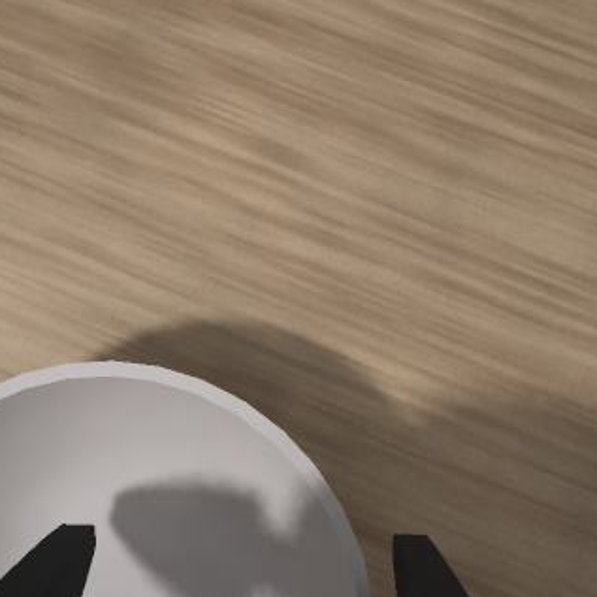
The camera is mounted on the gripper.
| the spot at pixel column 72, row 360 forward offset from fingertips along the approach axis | 1 inch. |
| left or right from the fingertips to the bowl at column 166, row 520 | Left. |
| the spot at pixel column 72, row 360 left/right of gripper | Left. |
